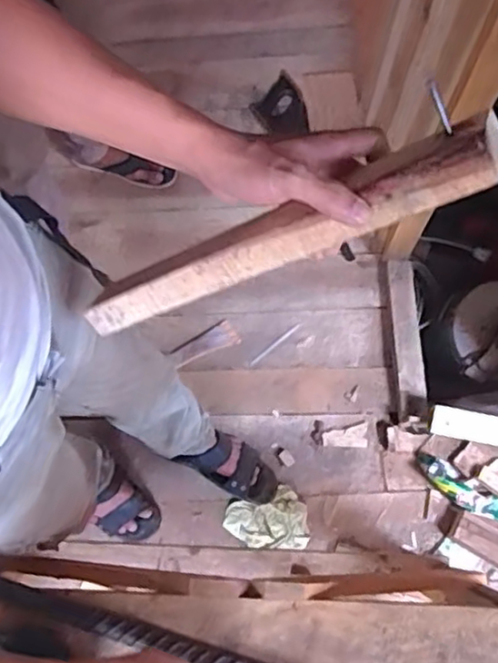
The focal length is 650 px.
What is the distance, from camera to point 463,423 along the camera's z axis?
128.6cm

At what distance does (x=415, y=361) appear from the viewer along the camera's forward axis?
139.8 centimetres

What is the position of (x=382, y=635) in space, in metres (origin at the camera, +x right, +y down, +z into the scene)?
(0.139, 0.317, 0.676)

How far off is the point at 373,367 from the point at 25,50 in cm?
112.9

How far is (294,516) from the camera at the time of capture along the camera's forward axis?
4.234 feet

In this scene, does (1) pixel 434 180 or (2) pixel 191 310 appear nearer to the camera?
(1) pixel 434 180

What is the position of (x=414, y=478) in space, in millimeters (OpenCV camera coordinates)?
(341, 303, 1344)

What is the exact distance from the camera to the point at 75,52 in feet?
1.354

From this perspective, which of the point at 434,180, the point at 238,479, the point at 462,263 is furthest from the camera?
the point at 462,263

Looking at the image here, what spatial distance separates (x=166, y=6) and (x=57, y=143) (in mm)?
555

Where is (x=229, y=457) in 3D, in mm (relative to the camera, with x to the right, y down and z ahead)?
(-39, 249, 1280)

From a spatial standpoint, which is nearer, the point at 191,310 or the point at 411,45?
the point at 411,45

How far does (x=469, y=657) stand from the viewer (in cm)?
66.8

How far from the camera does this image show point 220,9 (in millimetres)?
1732

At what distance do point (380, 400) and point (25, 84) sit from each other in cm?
111.4

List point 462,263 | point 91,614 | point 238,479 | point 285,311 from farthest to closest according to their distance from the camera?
point 462,263, point 285,311, point 238,479, point 91,614

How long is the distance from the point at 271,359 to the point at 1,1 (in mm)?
1093

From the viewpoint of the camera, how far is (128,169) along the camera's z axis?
1511 mm

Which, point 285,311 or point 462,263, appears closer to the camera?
point 285,311

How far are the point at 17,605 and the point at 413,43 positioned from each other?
1.028 m

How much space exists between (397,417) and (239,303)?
41.4 cm

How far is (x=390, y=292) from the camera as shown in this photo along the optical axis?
4.765ft

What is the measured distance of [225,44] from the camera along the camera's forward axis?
172.1cm
